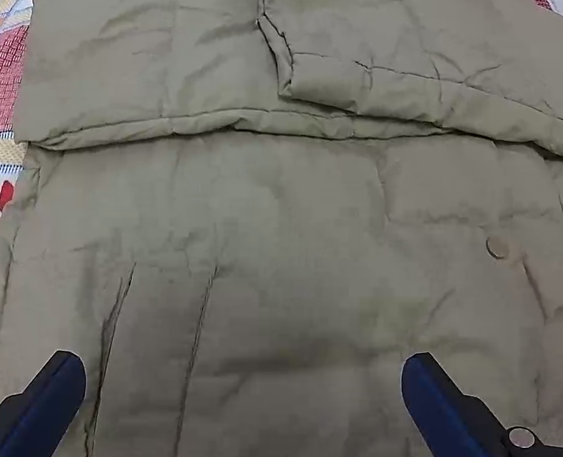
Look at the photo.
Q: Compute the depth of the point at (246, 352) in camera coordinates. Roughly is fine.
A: 15 centimetres
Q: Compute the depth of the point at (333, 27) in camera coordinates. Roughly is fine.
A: 21 centimetres
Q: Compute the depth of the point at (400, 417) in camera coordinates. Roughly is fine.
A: 15 centimetres
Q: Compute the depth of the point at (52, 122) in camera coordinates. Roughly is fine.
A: 17 centimetres
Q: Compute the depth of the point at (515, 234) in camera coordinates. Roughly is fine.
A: 20 centimetres
